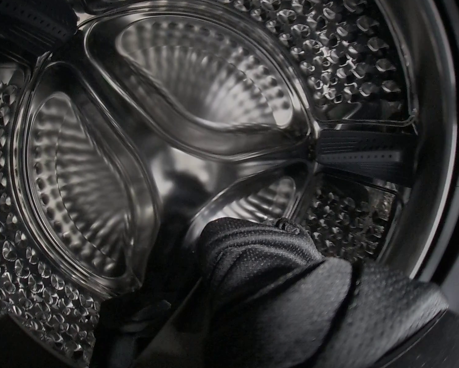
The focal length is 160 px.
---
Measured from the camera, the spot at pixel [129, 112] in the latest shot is 15.1 cm away.
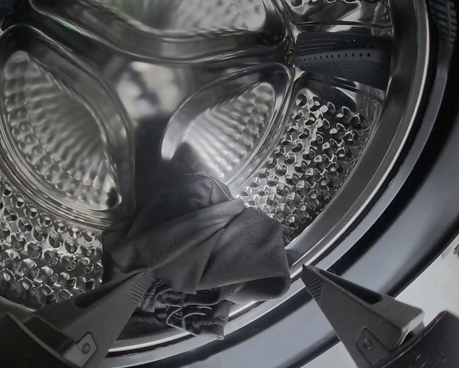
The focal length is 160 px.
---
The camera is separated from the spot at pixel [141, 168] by 21.9 cm.
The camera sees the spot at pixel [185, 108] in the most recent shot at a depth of 19.1 cm.
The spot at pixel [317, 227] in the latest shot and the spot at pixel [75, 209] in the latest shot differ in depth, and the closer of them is the spot at pixel [317, 227] in the latest shot.
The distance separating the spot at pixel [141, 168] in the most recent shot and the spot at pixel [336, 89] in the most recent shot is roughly 32.5 cm.
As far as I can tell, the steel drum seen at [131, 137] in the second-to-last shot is 15.6 cm from the camera.
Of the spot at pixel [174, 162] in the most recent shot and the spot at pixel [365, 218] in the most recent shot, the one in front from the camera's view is the spot at pixel [365, 218] in the most recent shot.
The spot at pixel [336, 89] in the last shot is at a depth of 20.2 cm.
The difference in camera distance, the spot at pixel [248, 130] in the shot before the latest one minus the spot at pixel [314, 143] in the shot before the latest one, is -6.3 cm.
